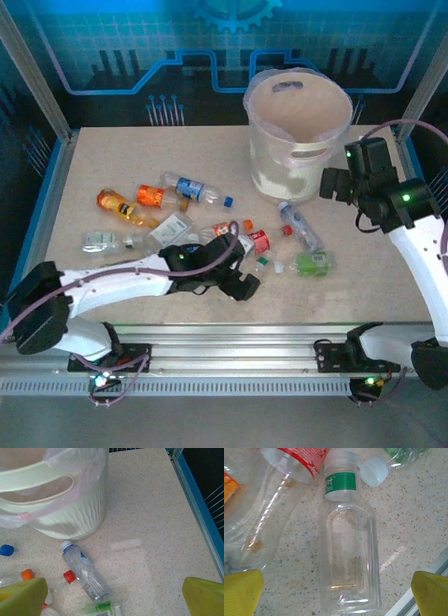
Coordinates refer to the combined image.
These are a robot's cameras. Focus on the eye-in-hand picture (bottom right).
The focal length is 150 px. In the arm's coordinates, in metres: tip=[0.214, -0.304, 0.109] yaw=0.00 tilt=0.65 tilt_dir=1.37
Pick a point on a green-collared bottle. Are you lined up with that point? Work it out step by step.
Green-collared bottle: pixel (350, 554)
Where the gripper would land if lowered straight down: (326, 564)
Error right in the image ~ 0.026 m
Error up in the image ~ 0.012 m
Image right, in the arm's axes = (cos(yaw), sin(yaw)) = (cos(0.00), sin(0.00)) = (1.000, 0.000)
Image up, in the arm's axes = (-sin(yaw), cos(yaw)) = (0.000, 1.000)
Move = error right * image right + error up * image up = 0.026 * (1.000, 0.000) + 0.012 * (0.000, 1.000) = (0.026, 0.012) m
Target = tip + move = (0.214, -0.304) + (0.026, 0.012) = (0.240, -0.292) m
Length of the move = sqrt(0.026**2 + 0.012**2) = 0.029 m
Lined up (within 0.02 m)? 0.029 >= 0.02, so no
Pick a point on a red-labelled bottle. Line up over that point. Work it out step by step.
Red-labelled bottle: pixel (296, 448)
Where the gripper would land if lowered straight down: (326, 564)
Error right in the image ~ -0.033 m
Error up in the image ~ 0.107 m
Image right, in the arm's axes = (cos(yaw), sin(yaw)) = (cos(0.00), sin(0.00)) = (1.000, 0.000)
Image up, in the arm's axes = (-sin(yaw), cos(yaw)) = (0.000, 1.000)
Move = error right * image right + error up * image up = -0.033 * (1.000, 0.000) + 0.107 * (0.000, 1.000) = (-0.033, 0.107) m
Target = tip + move = (0.214, -0.304) + (-0.033, 0.107) = (0.181, -0.197) m
Length of the move = sqrt((-0.033)**2 + 0.107**2) = 0.112 m
Lined up to begin with (within 0.02 m)? 0.112 >= 0.02, so no
